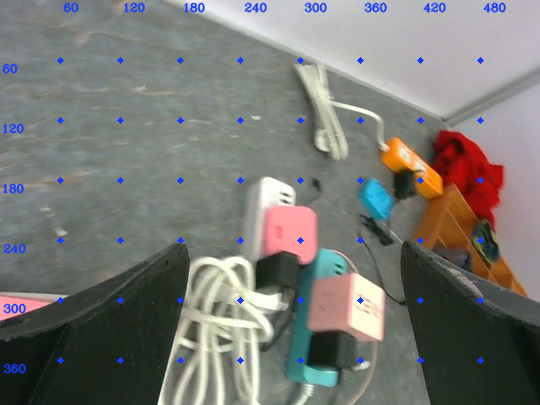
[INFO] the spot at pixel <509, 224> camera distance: 83.5 cm
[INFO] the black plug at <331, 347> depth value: 37.4 cm
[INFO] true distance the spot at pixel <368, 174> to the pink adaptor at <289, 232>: 28.8 cm
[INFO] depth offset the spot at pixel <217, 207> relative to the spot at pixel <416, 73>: -33.6 cm
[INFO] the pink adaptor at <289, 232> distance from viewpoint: 40.9 cm
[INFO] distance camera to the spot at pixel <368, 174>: 63.8 cm
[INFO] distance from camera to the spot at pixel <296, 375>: 39.8 cm
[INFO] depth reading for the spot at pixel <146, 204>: 38.5 cm
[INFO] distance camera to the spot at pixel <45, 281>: 31.3 cm
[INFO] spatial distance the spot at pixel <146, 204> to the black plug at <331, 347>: 24.2 cm
